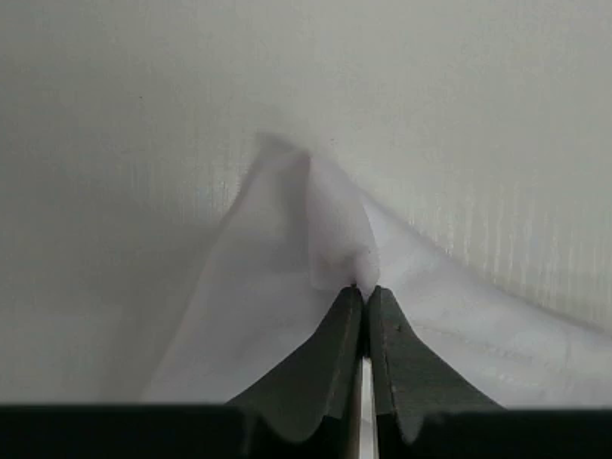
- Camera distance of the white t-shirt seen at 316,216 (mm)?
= 155
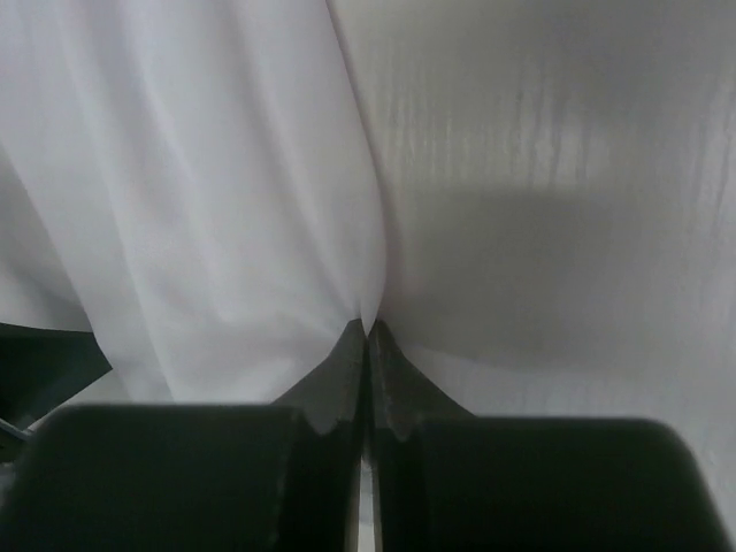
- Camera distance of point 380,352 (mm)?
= 112
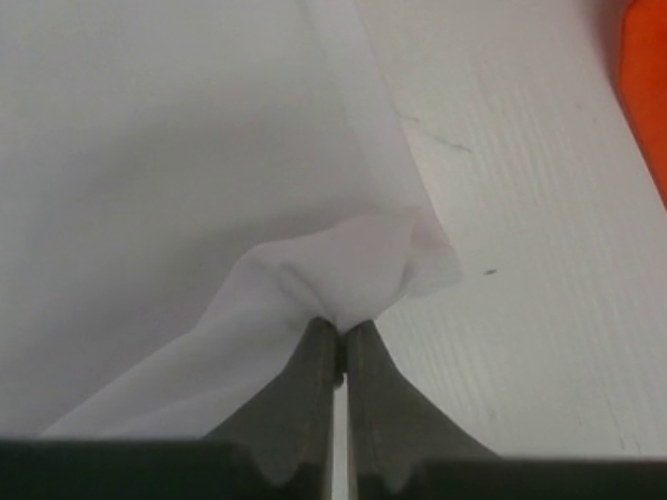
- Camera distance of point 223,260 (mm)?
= 244
